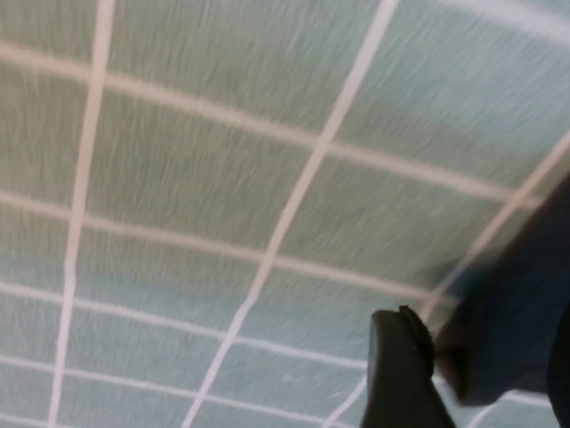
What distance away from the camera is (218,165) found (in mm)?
118

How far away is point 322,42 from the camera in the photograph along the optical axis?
0.100 m

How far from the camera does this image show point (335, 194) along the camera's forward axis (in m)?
0.123

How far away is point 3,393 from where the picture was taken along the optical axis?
0.607ft

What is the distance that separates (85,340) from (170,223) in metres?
0.059

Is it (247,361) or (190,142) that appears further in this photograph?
(247,361)

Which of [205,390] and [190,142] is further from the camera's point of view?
[205,390]

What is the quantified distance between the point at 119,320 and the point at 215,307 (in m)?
0.029

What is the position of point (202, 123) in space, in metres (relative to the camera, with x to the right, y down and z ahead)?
(-0.017, -0.019, 0.111)

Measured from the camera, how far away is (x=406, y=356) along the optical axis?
95mm

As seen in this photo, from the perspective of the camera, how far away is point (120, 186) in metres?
0.122

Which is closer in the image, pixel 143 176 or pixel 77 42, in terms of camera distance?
pixel 77 42

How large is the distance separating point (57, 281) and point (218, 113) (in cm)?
7.1

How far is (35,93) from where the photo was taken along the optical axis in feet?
0.350

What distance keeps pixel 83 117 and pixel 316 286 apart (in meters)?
0.072

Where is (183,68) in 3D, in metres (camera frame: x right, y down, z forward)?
(-0.019, -0.028, 0.103)

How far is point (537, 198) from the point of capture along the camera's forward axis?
0.124m

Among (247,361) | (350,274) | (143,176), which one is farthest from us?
(247,361)

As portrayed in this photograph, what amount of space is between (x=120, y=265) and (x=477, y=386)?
0.112 metres

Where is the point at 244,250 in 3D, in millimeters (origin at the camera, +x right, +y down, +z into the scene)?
(-10, 9, 136)

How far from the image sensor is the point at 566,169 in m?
0.118

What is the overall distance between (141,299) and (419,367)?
85 millimetres

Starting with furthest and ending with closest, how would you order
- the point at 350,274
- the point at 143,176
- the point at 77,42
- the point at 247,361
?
the point at 247,361 → the point at 350,274 → the point at 143,176 → the point at 77,42
